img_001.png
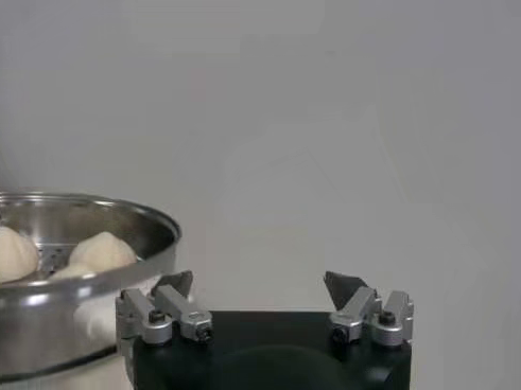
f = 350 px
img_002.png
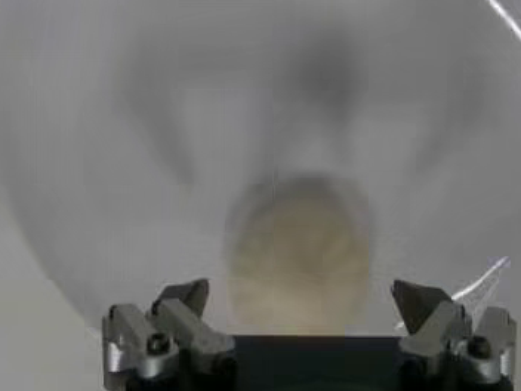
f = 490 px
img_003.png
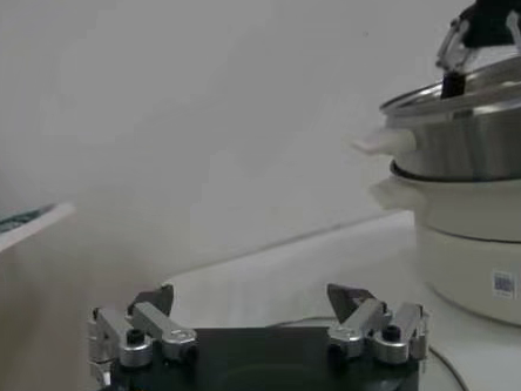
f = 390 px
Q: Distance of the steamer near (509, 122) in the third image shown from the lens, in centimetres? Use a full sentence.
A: Along the camera's viewing axis, the steamer near (509, 122) in the third image shown is 30.7 cm out.
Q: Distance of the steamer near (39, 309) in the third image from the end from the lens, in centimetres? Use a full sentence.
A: The distance between the lens and the steamer near (39, 309) in the third image from the end is 23.4 cm.
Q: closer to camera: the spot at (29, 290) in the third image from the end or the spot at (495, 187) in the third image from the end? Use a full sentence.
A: Of the spot at (29, 290) in the third image from the end and the spot at (495, 187) in the third image from the end, the shallower in depth is the spot at (29, 290) in the third image from the end.
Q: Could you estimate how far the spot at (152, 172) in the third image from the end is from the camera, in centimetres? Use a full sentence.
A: In camera coordinates, the spot at (152, 172) in the third image from the end has a depth of 69.3 cm.
